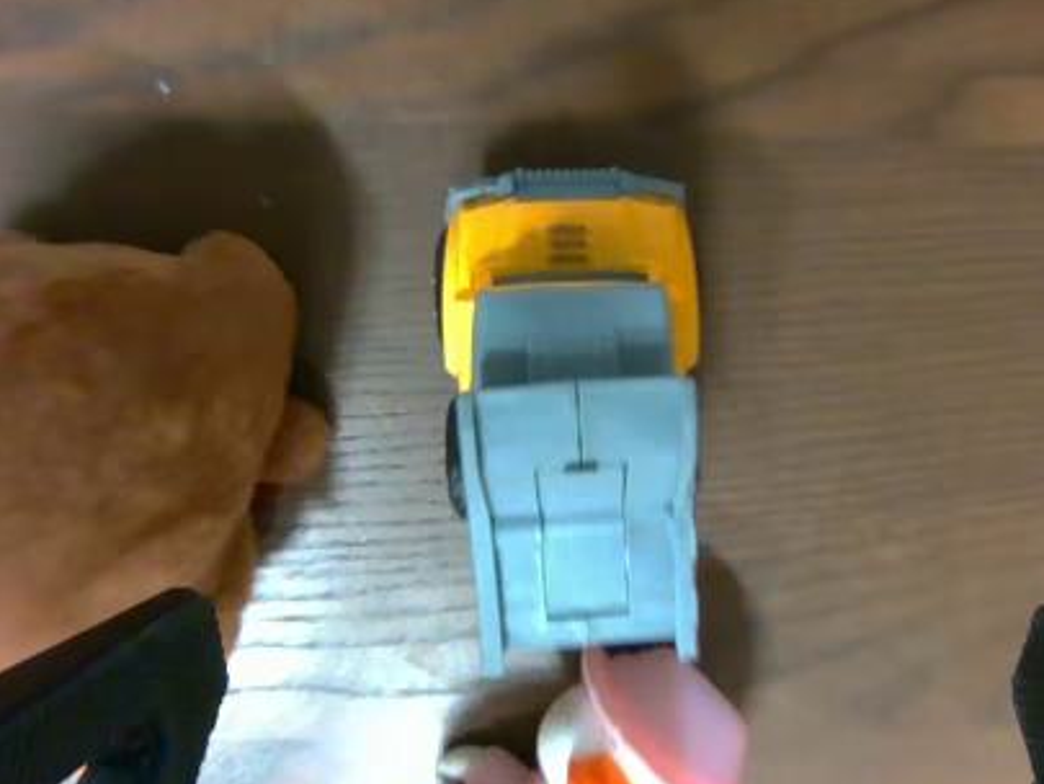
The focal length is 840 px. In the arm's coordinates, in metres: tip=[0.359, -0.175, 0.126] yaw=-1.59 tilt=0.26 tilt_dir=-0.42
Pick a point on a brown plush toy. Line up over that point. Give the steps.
Brown plush toy: at (34, 468)
Where the gripper would land: (571, 475)
Offset right in the image: about -0.096 m
Offset up in the image: about 0.005 m
Image right, in the arm's axes = (cos(yaw), sin(yaw)) = (cos(-1.59), sin(-1.59)) = (-0.019, -1.000)
Image up, in the arm's axes = (-sin(yaw), cos(yaw)) = (1.000, -0.019)
Move = offset right * image right + offset up * image up = -0.096 * (-0.019, -1.000) + 0.005 * (1.000, -0.019) = (0.007, 0.096) m
Goal = tip + move = (0.359, -0.175) + (0.007, 0.096) = (0.366, -0.079) m
Length of the move = sqrt(0.007^2 + 0.096^2) = 0.096 m
Lined up already (within 0.02 m)? 0.096 >= 0.02, so no
